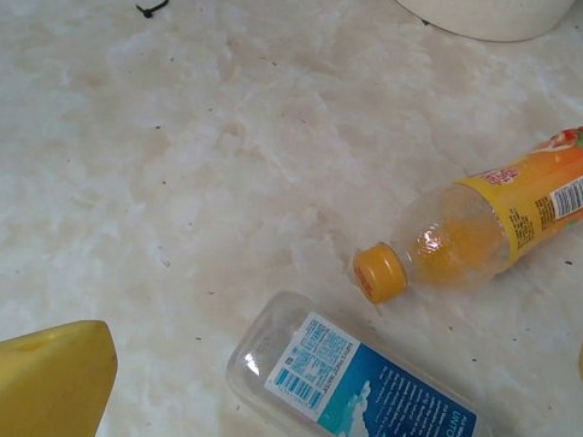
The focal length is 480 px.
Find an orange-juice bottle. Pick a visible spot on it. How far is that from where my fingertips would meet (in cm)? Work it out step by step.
Where the fingertips would meet: pixel (349, 344), depth ≈ 9.3 cm
Orange-juice bottle: pixel (470, 229), depth ≈ 27.2 cm
Forward = object depth − fingertip depth = 27.2 − 9.3 = 17.9 cm
Right of the fingertips ≈ 7.1 cm
Down from the fingertips ≈ 0.1 cm
Total distance = √(forward² + right² + down²) = √(17.9² + 7.1² + 0.1²) = 19.3 cm
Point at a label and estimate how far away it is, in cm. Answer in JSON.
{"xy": [341, 383], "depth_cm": 20.9}
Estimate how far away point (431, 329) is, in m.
0.289
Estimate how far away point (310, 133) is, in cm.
36.1
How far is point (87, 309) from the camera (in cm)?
26.4
